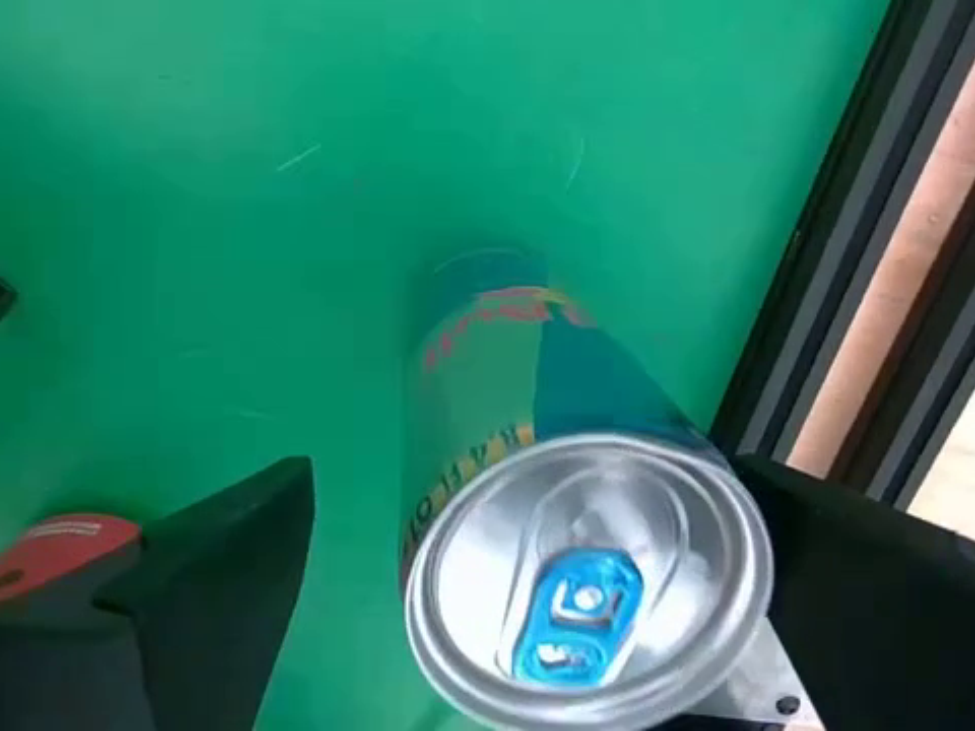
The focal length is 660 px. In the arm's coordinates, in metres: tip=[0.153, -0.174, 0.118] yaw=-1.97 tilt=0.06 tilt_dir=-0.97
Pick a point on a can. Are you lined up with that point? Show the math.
Can: pixel (583, 577)
Where the gripper would land: (516, 480)
Gap right in the image ≈ 0.008 m
Gap up in the image ≈ -0.005 m
Image right, in the arm's axes = (cos(yaw), sin(yaw)) = (cos(-1.97), sin(-1.97)) = (-0.389, -0.921)
Image up, in the arm's axes = (-sin(yaw), cos(yaw)) = (0.921, -0.389)
Move = gap right × image right + gap up × image up = 0.008 × (-0.389, -0.921) + (-0.005) × (0.921, -0.389) = (-0.008, -0.005) m
New position = tip + move = (0.153, -0.174) + (-0.008, -0.005) = (0.145, -0.179) m
Distance to move = √((-0.008)² + (-0.005)²) = 0.009 m
Lined up (within 0.02 m)? 0.009 < 0.02, so yes
